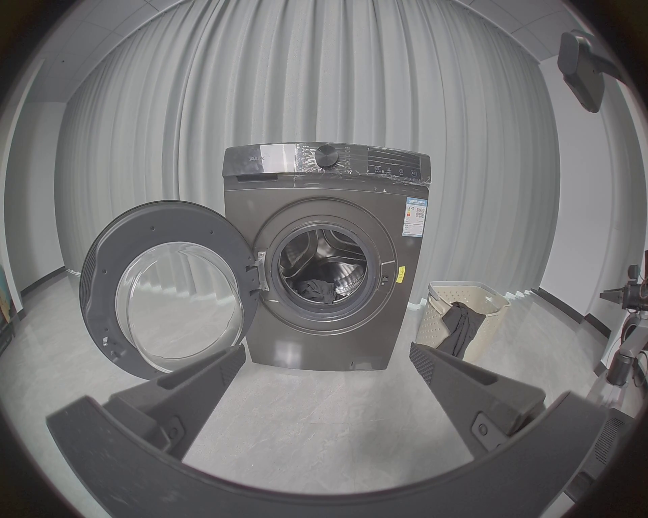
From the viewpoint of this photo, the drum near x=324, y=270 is 86.0 cm away.
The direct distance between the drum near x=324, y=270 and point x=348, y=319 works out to 32.5 cm.
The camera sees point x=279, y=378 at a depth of 63.9 cm.
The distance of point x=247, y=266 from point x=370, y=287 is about 37.8 cm.
